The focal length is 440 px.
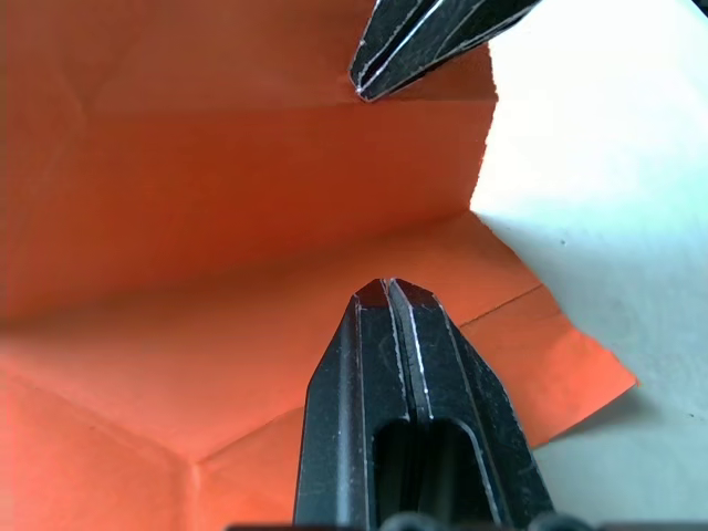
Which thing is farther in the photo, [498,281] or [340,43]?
[498,281]

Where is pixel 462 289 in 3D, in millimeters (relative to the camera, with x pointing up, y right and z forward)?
(-7, 30, 122)

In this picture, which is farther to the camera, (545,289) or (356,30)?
(545,289)

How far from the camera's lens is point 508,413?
0.201 ft

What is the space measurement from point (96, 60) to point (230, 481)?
0.083 metres

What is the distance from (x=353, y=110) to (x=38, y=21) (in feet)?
0.201

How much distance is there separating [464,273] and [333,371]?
2.68 inches

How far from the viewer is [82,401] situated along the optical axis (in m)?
0.092

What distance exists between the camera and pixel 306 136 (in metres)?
0.102

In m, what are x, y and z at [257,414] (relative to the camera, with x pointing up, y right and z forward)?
(-0.032, -0.020, 0.091)

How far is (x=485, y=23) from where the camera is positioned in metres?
0.091

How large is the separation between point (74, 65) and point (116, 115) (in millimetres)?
10

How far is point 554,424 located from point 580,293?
0.150 ft

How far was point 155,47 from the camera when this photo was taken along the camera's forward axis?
85 mm

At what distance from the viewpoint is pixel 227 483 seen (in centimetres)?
8.2

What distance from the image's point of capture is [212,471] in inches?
3.31

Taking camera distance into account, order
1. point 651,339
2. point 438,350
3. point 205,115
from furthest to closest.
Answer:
1. point 651,339
2. point 205,115
3. point 438,350

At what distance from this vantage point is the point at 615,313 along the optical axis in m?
0.123

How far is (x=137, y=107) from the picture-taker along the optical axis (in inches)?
3.33

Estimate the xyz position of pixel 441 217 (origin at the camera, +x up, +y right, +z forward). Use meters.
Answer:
(0.015, 0.029, 0.141)

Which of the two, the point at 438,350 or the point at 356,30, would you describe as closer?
the point at 438,350

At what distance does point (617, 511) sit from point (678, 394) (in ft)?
0.121

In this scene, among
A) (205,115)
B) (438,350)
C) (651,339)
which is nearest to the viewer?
(438,350)
